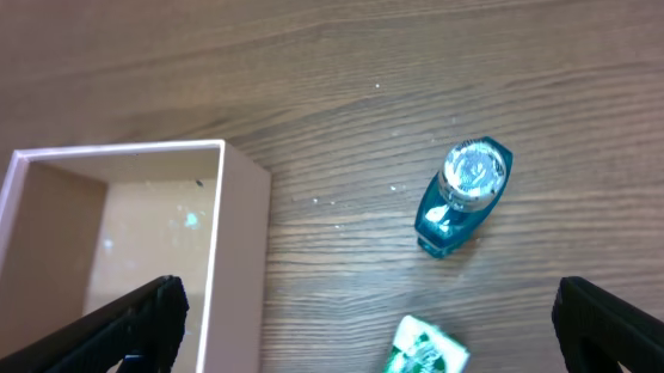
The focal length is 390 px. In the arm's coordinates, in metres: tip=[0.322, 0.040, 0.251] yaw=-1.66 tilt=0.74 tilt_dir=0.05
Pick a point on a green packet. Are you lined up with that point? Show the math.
Green packet: pixel (428, 353)
Going straight down, the gripper lands at: (402, 285)
Gap right in the picture ≈ 0.018 m
Gap up in the picture ≈ -0.050 m
Picture right, in the arm's axes = (cos(yaw), sin(yaw)) = (cos(-1.66), sin(-1.66)) = (-0.089, -0.996)
Picture up, in the arm's axes = (-sin(yaw), cos(yaw)) = (0.996, -0.089)
Move = gap right · picture right + gap up · picture up = 0.018 · (-0.089, -0.996) + (-0.050) · (0.996, -0.089) = (-0.051, -0.013) m
New position = tip + move = (0.322, 0.040) + (-0.051, -0.013) = (0.271, 0.027) m
Distance to move = √((-0.051)² + (-0.013)²) = 0.053 m
Lined up (within 0.02 m)? 0.053 ≥ 0.02, so no
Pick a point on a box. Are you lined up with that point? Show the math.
Box: pixel (120, 215)
Going straight down, the gripper lands at: (402, 285)
Gap right in the picture ≈ -0.292 m
Gap up in the picture ≈ 0.065 m
Picture right, in the arm's axes = (cos(yaw), sin(yaw)) = (cos(-1.66), sin(-1.66)) = (-0.089, -0.996)
Picture up, in the arm's axes = (-sin(yaw), cos(yaw)) = (0.996, -0.089)
Move = gap right · picture right + gap up · picture up = -0.292 · (-0.089, -0.996) + 0.065 · (0.996, -0.089) = (0.091, 0.285) m
New position = tip + move = (0.322, 0.040) + (0.091, 0.285) = (0.413, 0.325) m
Distance to move = √(0.091² + 0.285²) = 0.299 m
Lined up (within 0.02 m)? 0.299 ≥ 0.02, so no
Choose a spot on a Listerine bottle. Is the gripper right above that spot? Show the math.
Listerine bottle: pixel (467, 185)
Going straight down, the gripper lands at: (402, 285)
Gap right in the picture ≈ 0.038 m
Gap up in the picture ≈ 0.048 m
Picture right, in the arm's axes = (cos(yaw), sin(yaw)) = (cos(-1.66), sin(-1.66)) = (-0.089, -0.996)
Picture up, in the arm's axes = (-sin(yaw), cos(yaw)) = (0.996, -0.089)
Move = gap right · picture right + gap up · picture up = 0.038 · (-0.089, -0.996) + 0.048 · (0.996, -0.089) = (0.044, -0.042) m
New position = tip + move = (0.322, 0.040) + (0.044, -0.042) = (0.366, -0.002) m
Distance to move = √(0.044² + (-0.042)²) = 0.061 m
Lined up (within 0.02 m)? 0.061 ≥ 0.02, so no
